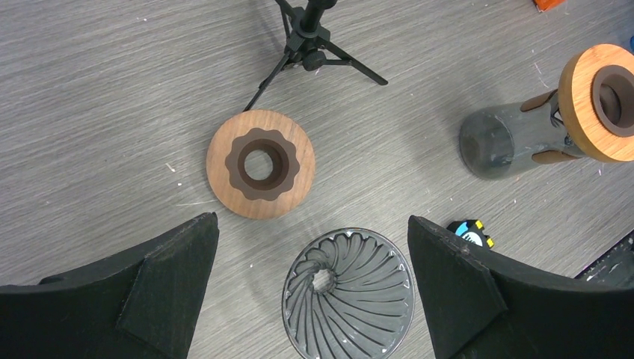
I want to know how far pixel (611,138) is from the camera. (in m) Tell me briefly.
Looks like 0.257m.
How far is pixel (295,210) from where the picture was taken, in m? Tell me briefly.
Approximately 0.328m.
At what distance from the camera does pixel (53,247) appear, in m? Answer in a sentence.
The depth is 0.269m.
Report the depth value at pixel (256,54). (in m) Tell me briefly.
Looks like 0.334m.
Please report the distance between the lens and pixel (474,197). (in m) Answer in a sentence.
Pixel (474,197) sits about 0.389m away.
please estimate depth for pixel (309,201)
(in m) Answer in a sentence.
I'd estimate 0.333m.
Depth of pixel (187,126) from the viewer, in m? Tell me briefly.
0.308m or so.
